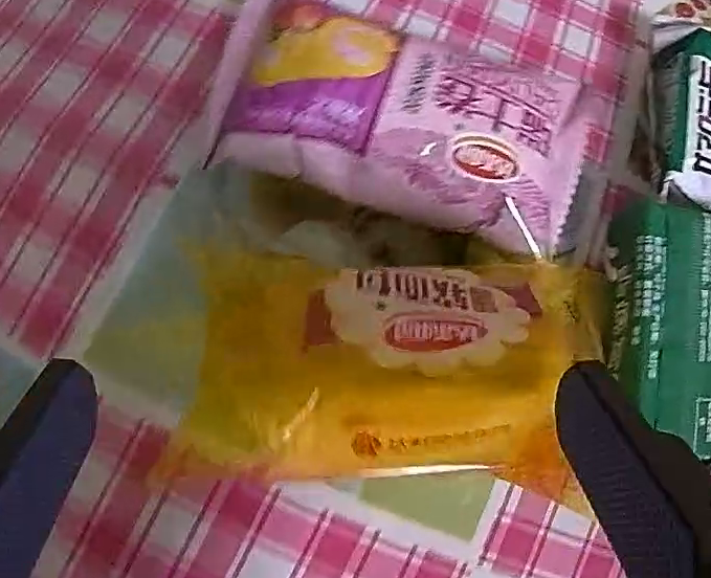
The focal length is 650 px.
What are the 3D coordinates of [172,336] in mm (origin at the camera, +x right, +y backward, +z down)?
(-50, -171, 14)

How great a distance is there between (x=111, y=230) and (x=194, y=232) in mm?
25

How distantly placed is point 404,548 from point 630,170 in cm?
13.8

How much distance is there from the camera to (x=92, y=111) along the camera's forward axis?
0.186 m

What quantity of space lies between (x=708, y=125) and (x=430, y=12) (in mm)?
103

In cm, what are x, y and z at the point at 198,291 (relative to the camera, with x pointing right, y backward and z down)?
(-4.3, -17.5, 0.1)

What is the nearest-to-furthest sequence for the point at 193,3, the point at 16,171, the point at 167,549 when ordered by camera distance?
the point at 167,549, the point at 16,171, the point at 193,3

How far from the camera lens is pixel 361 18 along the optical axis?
0.162m

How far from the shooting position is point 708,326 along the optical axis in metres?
0.157

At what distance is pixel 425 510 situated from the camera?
16.4cm

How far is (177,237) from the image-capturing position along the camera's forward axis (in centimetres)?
17.8

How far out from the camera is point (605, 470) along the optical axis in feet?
0.311

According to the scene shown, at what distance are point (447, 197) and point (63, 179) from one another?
114 mm

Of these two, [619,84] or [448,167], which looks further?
[619,84]

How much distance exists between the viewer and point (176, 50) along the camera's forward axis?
19.5 cm

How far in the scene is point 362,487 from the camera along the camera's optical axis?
0.165 m

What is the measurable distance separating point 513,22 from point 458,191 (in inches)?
3.78

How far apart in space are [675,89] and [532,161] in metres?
0.070

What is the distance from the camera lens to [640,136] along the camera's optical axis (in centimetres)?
20.4

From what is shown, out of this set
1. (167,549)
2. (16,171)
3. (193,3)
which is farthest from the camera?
(193,3)

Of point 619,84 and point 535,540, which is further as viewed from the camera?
point 619,84

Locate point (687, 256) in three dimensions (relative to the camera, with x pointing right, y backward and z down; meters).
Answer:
(0.091, -0.160, -0.006)

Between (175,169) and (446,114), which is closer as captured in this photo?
(446,114)
